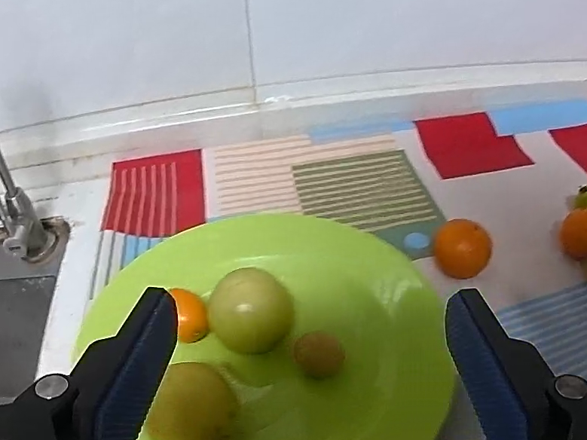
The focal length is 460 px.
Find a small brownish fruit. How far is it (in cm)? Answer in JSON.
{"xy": [318, 353], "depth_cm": 23.4}
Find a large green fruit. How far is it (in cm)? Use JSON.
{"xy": [253, 309], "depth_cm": 23.9}
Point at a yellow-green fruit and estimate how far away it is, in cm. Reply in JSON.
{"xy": [190, 408], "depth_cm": 18.3}
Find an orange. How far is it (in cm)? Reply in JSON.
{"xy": [461, 247], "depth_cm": 28.7}
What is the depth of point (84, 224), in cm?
36.1
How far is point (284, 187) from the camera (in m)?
0.393
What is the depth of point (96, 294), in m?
0.277
